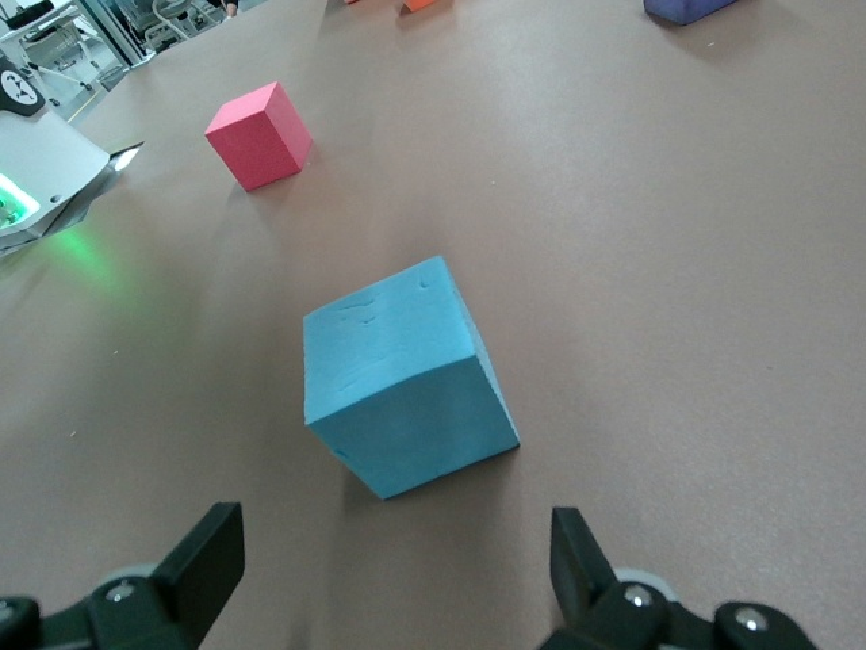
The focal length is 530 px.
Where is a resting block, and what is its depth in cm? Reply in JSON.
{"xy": [403, 402], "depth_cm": 17.9}
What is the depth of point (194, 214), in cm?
48.4
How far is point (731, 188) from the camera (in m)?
0.263
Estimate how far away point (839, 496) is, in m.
0.160
